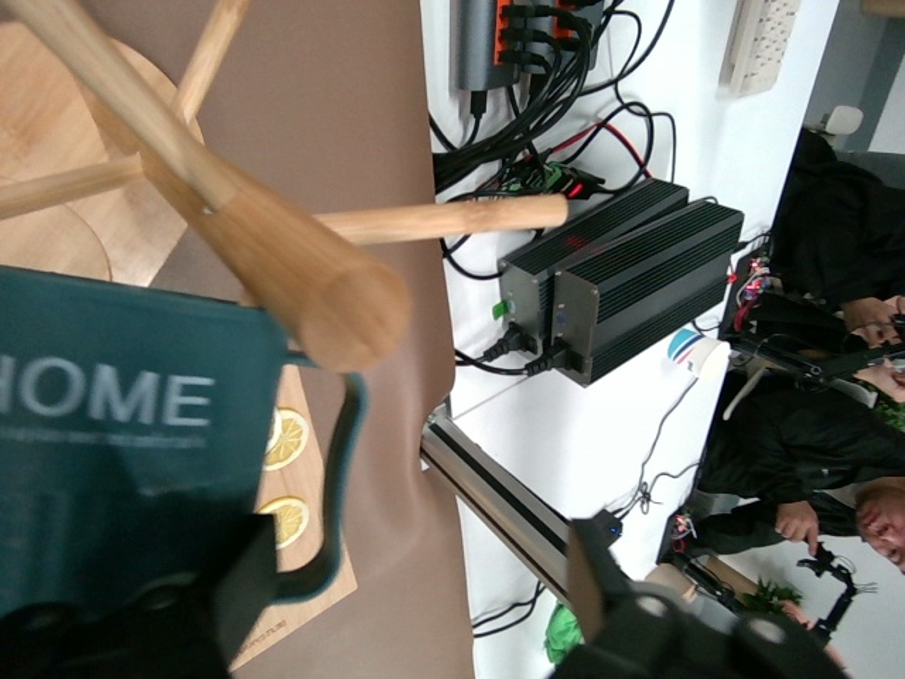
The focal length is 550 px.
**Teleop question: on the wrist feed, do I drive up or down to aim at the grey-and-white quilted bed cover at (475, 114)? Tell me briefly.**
I don't see a grey-and-white quilted bed cover.

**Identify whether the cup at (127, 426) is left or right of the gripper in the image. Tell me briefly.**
From what I can see, left.

